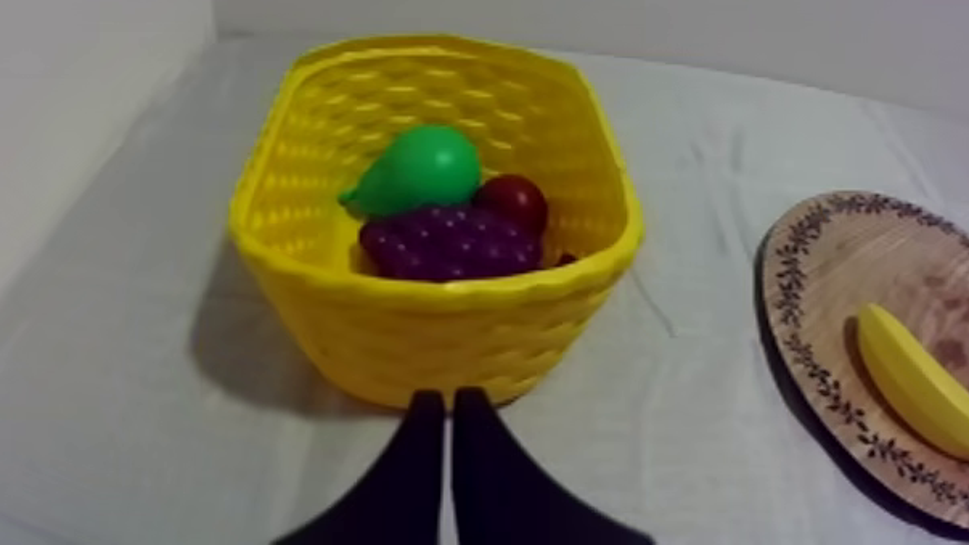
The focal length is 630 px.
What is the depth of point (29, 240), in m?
0.40
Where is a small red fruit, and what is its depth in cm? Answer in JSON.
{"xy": [513, 198], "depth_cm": 38.4}
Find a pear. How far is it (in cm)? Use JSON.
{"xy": [417, 169], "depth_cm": 39.6}
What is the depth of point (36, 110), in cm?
39.9
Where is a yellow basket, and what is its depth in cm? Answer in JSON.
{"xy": [376, 343], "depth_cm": 26.0}
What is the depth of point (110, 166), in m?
0.50
